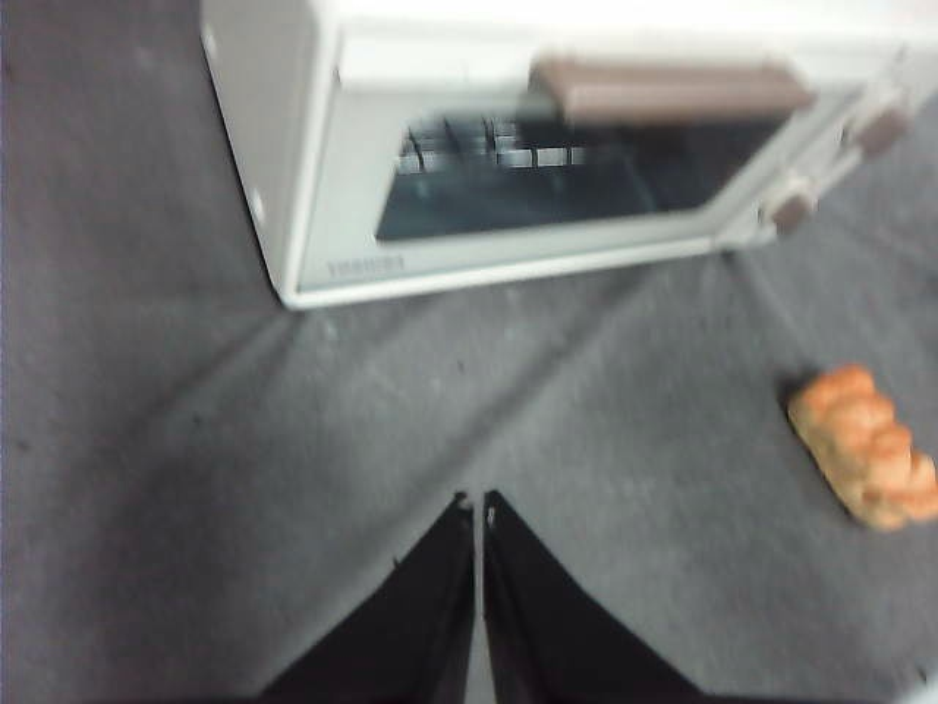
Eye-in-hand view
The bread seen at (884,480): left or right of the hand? right
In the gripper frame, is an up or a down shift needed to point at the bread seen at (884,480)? down
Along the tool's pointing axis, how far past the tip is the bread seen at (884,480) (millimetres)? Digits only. 235
